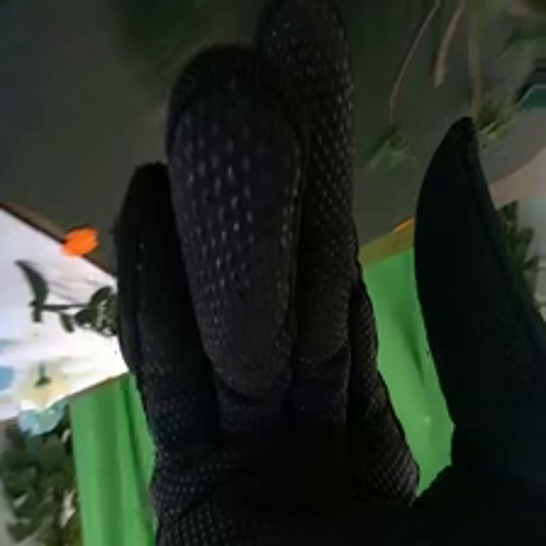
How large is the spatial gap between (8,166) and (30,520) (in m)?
3.23

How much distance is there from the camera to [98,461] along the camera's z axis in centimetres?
126.5

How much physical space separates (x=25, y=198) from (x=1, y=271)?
47mm

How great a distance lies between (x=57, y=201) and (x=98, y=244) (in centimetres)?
3.5

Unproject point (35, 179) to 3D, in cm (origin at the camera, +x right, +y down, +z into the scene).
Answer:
(-10.4, -2.2, 11.8)

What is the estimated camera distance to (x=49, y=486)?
240.4cm

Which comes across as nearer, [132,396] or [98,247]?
[98,247]

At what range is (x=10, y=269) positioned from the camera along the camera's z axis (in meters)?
0.15

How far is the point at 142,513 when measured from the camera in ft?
4.09

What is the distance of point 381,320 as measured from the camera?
3.834ft

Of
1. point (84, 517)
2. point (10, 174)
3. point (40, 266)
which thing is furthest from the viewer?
point (84, 517)

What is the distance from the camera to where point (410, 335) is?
3.769 feet

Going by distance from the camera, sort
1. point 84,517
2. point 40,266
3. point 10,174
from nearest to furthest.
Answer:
point 10,174
point 40,266
point 84,517

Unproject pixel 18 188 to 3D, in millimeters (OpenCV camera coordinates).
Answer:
(-111, -20, 118)

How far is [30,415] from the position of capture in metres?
0.30

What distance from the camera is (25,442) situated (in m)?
2.40

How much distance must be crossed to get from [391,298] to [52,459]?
2.91 m

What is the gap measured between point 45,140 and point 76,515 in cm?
315.5

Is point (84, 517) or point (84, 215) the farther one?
point (84, 517)

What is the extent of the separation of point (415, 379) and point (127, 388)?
1309 millimetres

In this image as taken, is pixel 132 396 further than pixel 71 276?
Yes

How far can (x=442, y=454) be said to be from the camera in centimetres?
108.2

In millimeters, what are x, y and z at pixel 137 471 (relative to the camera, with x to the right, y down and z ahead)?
(-641, 524, 1270)
